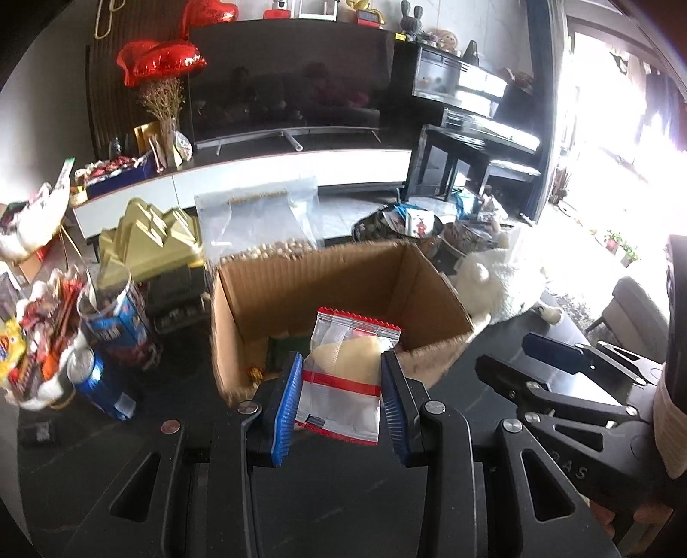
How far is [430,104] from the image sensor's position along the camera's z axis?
44.58 inches

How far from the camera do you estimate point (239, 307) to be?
31.2cm

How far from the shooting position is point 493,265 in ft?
1.33

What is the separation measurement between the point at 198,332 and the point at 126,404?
0.16m

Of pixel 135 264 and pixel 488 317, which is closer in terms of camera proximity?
pixel 135 264

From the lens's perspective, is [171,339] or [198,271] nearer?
[171,339]

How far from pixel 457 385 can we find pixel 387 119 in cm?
171.1

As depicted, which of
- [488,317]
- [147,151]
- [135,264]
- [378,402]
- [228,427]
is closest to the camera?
[228,427]

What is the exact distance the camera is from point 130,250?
0.31 meters

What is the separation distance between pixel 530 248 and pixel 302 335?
470 millimetres

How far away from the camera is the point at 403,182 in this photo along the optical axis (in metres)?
1.51

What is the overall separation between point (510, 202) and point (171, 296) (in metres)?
2.48

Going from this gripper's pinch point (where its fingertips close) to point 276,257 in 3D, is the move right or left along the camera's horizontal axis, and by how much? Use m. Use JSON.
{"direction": "left", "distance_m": 0.069}

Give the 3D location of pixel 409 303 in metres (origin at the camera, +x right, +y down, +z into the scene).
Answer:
(0.094, 0.015, 0.347)

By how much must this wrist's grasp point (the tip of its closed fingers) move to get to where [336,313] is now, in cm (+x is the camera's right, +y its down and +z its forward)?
(-0.2, -2.3, 0.6)

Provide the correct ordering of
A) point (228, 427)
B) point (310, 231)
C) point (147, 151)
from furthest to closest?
point (147, 151), point (310, 231), point (228, 427)

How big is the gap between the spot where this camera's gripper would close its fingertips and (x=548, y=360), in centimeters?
15.2

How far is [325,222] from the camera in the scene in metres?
1.39

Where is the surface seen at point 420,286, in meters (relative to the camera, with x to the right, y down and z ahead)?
(0.099, -0.007, 0.316)

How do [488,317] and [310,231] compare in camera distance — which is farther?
[310,231]

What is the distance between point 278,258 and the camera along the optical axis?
0.917 feet

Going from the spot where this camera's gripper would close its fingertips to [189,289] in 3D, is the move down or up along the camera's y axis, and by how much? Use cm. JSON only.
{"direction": "up", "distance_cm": 3.8}

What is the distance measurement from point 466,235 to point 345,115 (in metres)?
1.29

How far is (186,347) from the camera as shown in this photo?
34.2 centimetres

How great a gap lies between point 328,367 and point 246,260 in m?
0.19

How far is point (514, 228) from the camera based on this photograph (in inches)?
16.02

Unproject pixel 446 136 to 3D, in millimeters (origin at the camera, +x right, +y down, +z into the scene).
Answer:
(779, -1140, 1583)
